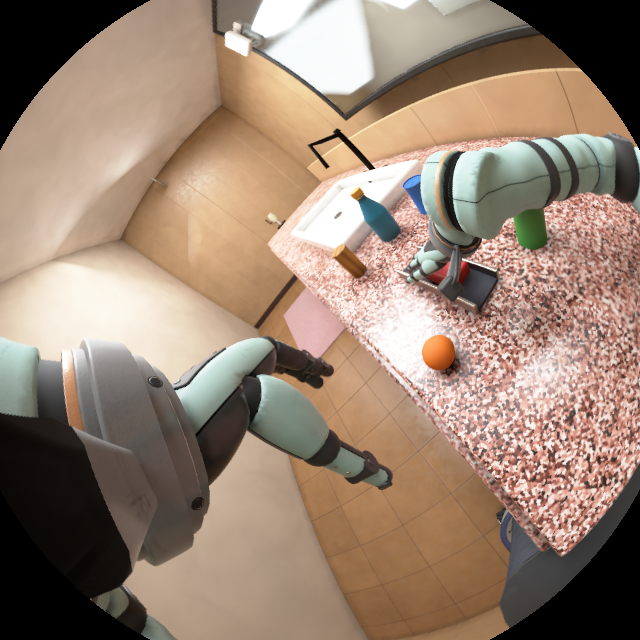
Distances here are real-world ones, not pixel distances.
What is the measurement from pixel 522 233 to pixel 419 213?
0.318 metres

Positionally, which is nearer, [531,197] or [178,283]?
[531,197]

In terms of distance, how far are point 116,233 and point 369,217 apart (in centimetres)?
329.6

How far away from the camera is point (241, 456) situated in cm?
122.2

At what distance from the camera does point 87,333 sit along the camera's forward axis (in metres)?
0.888

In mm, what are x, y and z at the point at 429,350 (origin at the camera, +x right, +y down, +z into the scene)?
(144, 40, 261)

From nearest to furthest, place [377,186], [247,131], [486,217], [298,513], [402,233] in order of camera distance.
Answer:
[486,217] → [402,233] → [377,186] → [298,513] → [247,131]

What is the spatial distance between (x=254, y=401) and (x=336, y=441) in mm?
40

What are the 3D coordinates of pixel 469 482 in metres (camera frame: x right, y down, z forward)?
(0.676, 0.734, 0.625)

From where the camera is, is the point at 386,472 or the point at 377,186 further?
the point at 377,186

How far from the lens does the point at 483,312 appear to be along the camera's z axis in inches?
10.40

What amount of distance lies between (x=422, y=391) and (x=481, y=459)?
0.135 metres

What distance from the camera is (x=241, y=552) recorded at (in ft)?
1.927

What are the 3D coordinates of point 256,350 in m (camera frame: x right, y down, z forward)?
(-0.029, 0.014, 0.095)

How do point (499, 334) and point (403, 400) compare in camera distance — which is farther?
point (403, 400)

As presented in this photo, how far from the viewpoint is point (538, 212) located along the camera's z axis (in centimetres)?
17.1

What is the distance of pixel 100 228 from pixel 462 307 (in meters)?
3.111

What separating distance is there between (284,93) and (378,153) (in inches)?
49.97

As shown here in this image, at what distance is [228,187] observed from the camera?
2377 mm

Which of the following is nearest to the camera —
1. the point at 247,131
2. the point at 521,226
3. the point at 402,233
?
the point at 521,226

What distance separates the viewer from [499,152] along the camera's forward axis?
3.77 inches

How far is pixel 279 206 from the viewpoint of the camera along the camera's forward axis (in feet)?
8.962

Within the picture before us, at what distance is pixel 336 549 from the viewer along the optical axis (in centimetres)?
78.7
